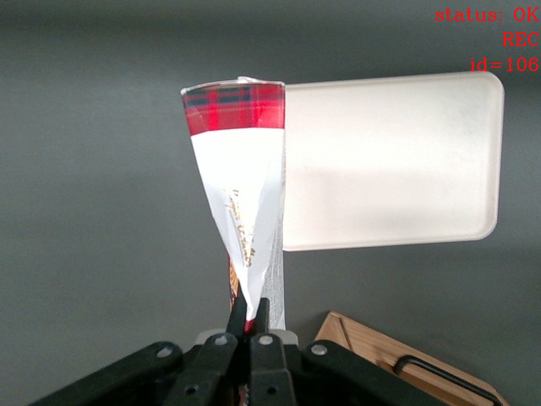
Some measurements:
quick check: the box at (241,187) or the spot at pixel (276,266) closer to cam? the box at (241,187)
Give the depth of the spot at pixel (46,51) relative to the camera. roughly 50.9 centimeters
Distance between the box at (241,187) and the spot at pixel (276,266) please roughly 5.1 centimeters
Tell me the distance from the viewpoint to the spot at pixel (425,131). roughly 52.2 centimeters
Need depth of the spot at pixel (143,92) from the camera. roughly 51.8 centimeters
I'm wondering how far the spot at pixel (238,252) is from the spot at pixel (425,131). roughly 48.6 centimeters
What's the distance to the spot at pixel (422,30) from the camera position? roughly 49.6 centimeters
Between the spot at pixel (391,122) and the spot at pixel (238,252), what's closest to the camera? the spot at pixel (238,252)
